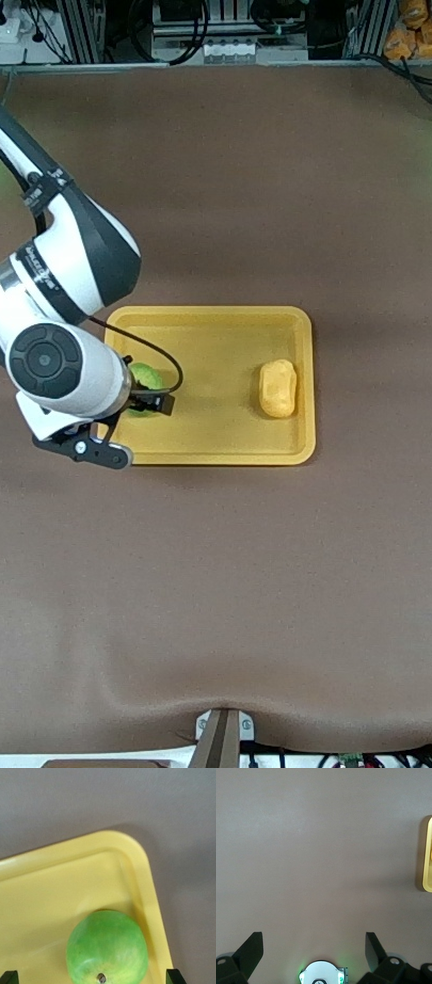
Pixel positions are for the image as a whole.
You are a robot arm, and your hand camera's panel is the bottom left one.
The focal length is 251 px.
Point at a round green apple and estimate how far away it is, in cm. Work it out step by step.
Position in the image: (106, 955)
Endpoints: (71, 980), (141, 931)
Size in pixels = √((141 - 71)² + (980 - 931)²) = 85 px
Real size ≈ 7.7 cm
Distance = focal length × real size / size in pixels = 251 × 7.7 / 85 = 22.7 cm
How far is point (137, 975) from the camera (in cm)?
22.0
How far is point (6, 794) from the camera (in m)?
0.23
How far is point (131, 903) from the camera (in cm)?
26.1
